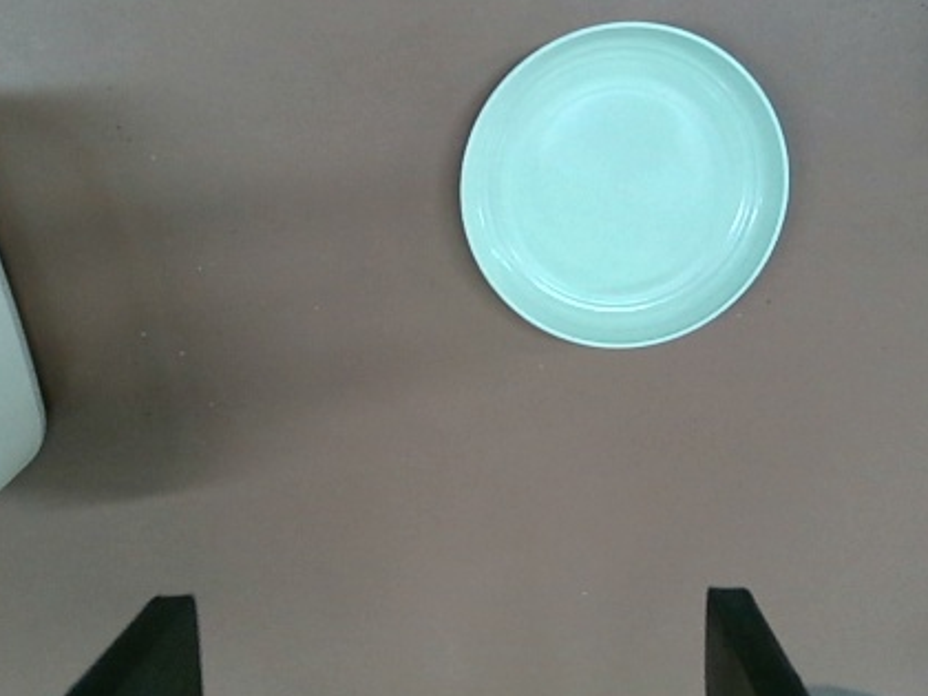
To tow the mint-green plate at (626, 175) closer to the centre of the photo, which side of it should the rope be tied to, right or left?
Left
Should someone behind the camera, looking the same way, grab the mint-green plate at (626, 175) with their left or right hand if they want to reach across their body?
Left
